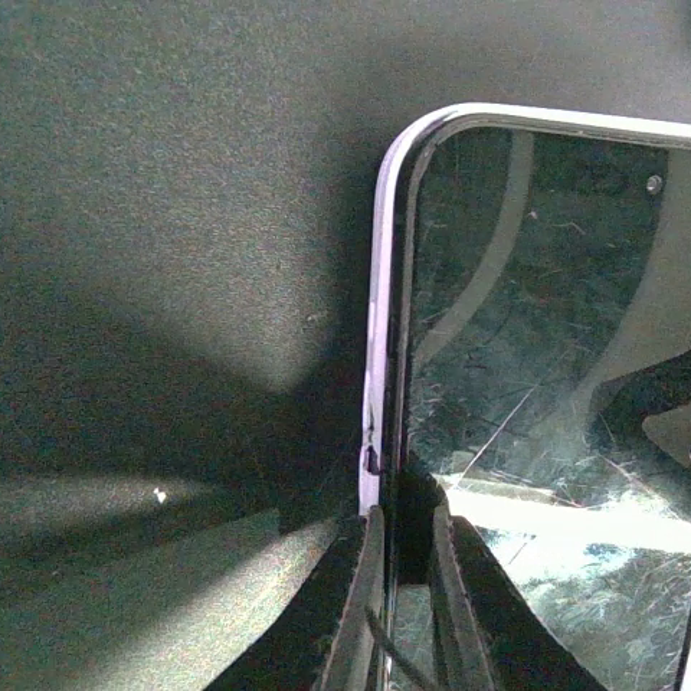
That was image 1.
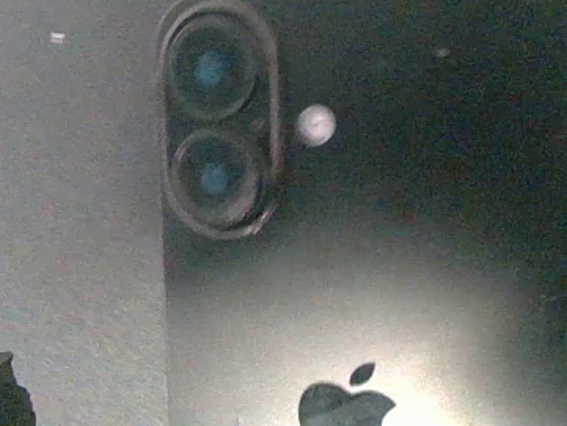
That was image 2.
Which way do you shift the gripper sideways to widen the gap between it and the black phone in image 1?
left
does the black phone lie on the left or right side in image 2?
right
